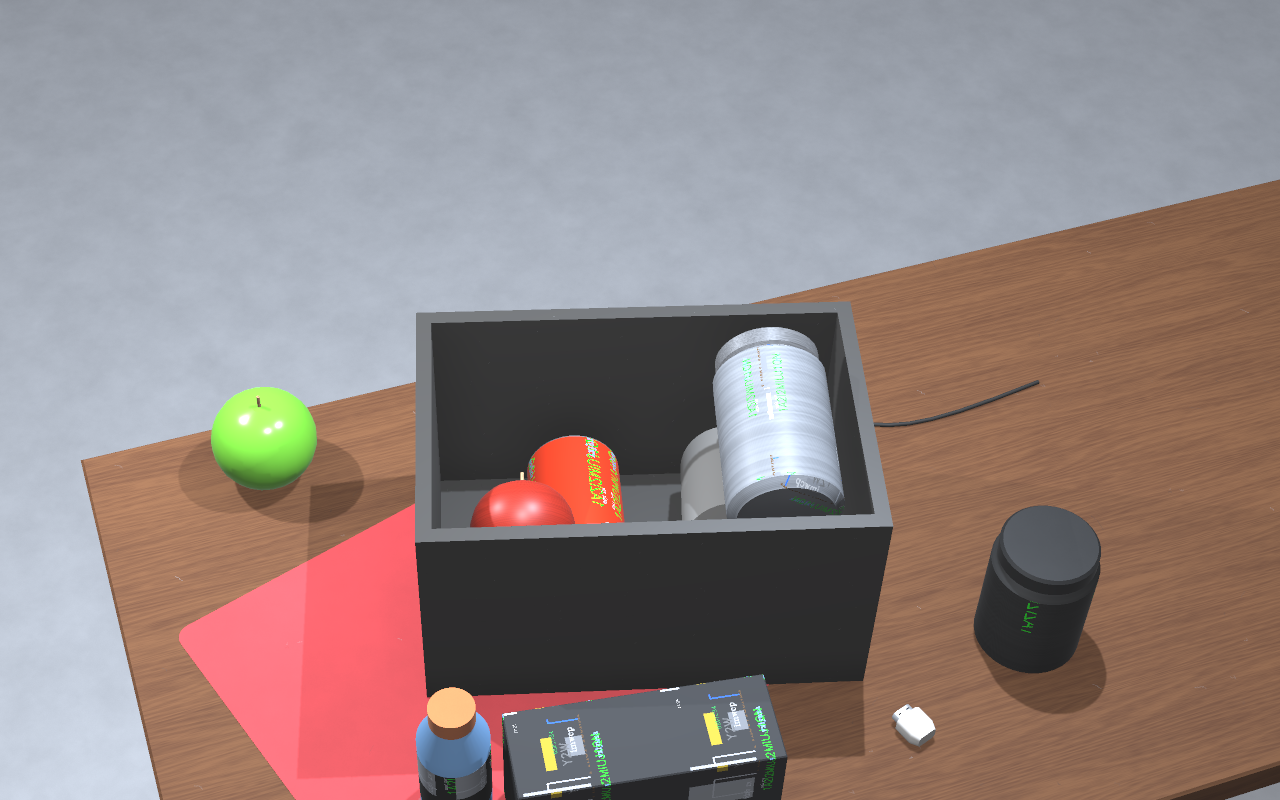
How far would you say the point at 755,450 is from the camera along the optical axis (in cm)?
133.6

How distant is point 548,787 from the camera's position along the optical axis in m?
1.27

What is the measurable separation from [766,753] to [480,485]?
35.7 centimetres

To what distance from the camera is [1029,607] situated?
1.39 m

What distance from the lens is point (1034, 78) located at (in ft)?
9.76

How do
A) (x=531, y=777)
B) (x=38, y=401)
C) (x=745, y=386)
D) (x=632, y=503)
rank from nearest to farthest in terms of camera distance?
(x=531, y=777)
(x=745, y=386)
(x=632, y=503)
(x=38, y=401)

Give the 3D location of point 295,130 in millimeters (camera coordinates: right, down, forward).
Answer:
(-470, -368, 2846)

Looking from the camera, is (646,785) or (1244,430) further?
(1244,430)

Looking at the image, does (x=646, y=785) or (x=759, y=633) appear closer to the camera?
(x=646, y=785)

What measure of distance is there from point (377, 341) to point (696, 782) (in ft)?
4.53

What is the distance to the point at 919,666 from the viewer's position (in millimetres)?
1449

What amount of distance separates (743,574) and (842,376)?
17.1 centimetres

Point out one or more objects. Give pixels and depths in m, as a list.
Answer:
- jar [1037,589]: 1.378 m

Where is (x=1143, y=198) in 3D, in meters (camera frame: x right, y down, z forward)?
(0.678, -0.271, 2.808)

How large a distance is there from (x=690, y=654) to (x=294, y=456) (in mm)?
326

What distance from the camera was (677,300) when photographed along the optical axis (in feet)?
8.69

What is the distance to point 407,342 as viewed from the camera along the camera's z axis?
2.58m

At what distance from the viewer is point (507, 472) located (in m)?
1.54
